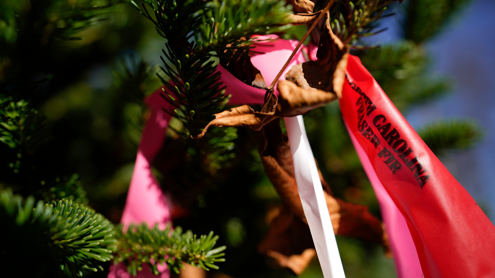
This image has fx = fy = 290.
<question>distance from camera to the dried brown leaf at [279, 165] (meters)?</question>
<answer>0.157 m</answer>
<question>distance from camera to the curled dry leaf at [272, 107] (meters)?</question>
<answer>0.130 m</answer>
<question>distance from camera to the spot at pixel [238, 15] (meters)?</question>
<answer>0.119 m</answer>
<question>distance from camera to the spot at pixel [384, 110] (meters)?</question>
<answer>0.144 m</answer>
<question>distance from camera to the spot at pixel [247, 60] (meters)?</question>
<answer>0.141 m</answer>
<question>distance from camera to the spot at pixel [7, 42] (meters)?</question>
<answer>0.138 m</answer>
